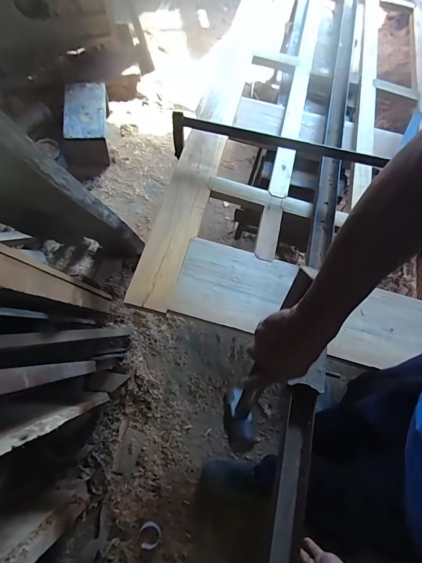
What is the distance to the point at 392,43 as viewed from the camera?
2.01 meters

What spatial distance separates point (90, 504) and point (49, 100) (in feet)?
6.45

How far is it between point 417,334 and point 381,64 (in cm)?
182.5

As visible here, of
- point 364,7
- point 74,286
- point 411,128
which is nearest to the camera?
point 74,286

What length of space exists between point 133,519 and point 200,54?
8.537 feet

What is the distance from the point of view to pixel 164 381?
118.3 cm

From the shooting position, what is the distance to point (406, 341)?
0.77 m

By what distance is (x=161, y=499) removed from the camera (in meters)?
1.09

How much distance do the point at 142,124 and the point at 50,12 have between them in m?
0.60

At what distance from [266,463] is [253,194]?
34.55 inches

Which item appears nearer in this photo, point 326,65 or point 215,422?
point 215,422

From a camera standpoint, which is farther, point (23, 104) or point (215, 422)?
point (23, 104)

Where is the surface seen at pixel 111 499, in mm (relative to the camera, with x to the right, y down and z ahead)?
(-319, 696, 1059)

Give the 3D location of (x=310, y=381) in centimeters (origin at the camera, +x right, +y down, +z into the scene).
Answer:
(19.5, 19.5, 64.9)

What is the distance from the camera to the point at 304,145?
2.828 feet

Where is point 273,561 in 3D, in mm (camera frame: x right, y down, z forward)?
(103, 459, 543)

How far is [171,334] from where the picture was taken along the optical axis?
1242mm

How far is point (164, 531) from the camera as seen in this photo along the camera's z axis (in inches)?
41.89

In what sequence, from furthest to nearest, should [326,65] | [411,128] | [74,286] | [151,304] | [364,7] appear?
[364,7] > [326,65] > [411,128] > [74,286] > [151,304]

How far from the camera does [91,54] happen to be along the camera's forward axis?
1736 mm

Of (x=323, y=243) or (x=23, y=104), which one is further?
(x=23, y=104)

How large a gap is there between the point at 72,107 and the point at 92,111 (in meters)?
0.09

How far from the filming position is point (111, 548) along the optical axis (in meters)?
1.03
